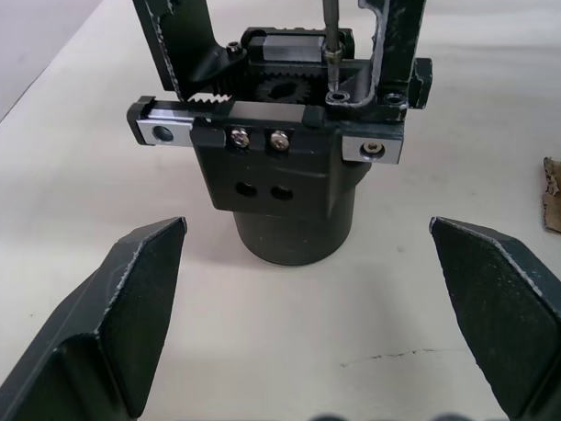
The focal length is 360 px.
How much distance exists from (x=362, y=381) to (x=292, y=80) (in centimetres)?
9.1

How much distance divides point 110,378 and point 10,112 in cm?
23.3

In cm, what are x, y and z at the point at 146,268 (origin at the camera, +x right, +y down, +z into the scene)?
(-2.8, 1.2, 7.5)

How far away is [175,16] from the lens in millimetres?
88

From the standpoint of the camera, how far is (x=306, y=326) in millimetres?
119

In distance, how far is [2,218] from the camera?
0.163m

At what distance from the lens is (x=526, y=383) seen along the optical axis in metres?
0.065

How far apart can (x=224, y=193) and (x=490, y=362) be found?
73 mm

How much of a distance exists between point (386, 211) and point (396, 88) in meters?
0.068

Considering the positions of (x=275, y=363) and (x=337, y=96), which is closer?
(x=337, y=96)

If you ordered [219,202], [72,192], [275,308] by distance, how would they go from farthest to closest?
[72,192] → [275,308] → [219,202]

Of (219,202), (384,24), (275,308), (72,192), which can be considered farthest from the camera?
(72,192)

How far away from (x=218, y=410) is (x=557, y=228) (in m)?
0.135

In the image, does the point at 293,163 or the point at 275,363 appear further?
the point at 275,363

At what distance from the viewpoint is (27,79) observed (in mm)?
251

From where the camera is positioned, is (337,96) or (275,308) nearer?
(337,96)

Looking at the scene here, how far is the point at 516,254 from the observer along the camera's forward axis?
71 millimetres

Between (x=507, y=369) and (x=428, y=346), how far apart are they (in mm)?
43

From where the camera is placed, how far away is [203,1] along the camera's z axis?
0.099 meters

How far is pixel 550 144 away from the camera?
6.36 inches

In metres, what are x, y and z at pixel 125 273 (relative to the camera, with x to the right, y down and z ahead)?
(-0.029, 0.012, 0.068)

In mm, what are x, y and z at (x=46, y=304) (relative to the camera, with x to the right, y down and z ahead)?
(-86, 34, 132)

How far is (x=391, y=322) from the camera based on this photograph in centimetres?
11.7
